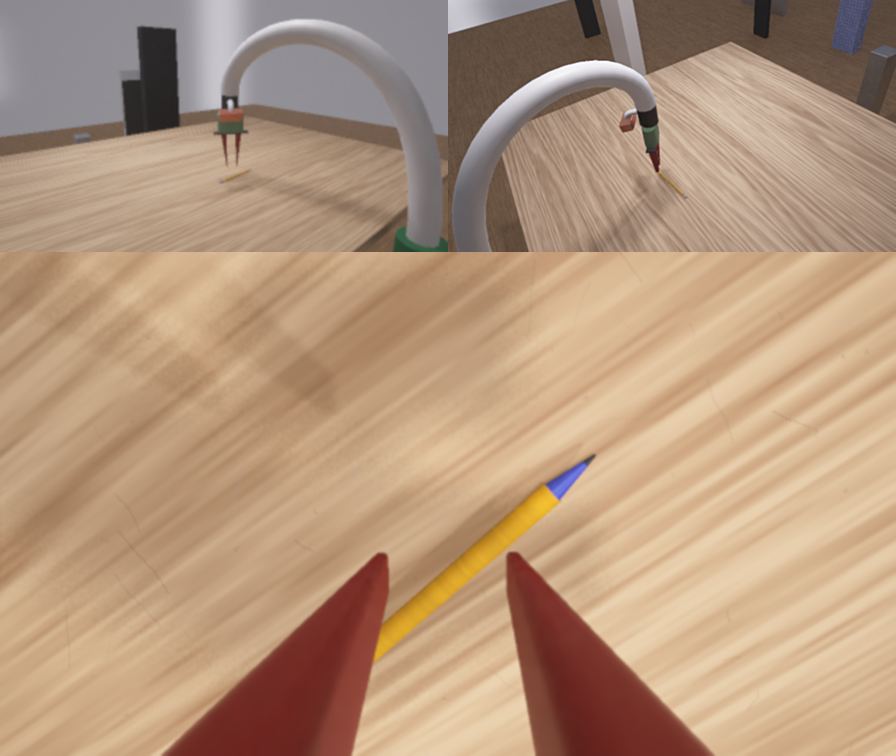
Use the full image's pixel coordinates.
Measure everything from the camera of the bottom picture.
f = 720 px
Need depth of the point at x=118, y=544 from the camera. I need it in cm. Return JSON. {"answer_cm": 21.6}
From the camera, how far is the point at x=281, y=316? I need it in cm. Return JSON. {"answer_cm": 19.8}
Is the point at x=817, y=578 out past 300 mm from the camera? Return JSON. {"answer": false}
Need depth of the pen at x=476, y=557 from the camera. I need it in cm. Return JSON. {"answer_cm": 20.4}
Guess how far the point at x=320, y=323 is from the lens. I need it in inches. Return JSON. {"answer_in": 7.8}
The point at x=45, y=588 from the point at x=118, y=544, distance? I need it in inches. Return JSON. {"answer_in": 1.1}
